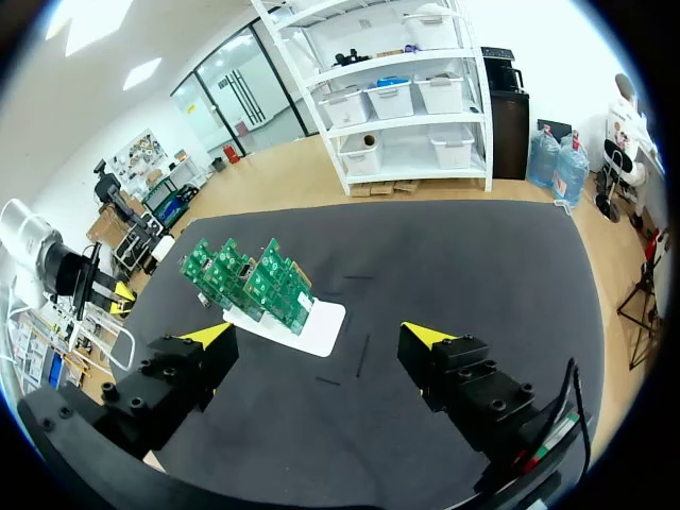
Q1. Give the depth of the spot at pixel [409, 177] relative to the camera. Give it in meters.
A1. ~1.45m.

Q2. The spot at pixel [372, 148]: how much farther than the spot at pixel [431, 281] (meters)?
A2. ~1.09m.

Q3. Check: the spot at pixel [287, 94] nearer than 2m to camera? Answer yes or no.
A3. No.

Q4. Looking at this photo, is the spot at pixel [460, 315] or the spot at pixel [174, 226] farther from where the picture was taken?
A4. The spot at pixel [174, 226].

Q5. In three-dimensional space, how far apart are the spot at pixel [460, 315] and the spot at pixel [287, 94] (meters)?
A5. ~3.61m.

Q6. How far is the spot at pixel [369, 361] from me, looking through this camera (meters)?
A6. ~0.25m.

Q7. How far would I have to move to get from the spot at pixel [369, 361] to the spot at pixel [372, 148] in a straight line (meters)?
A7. ~1.41m.

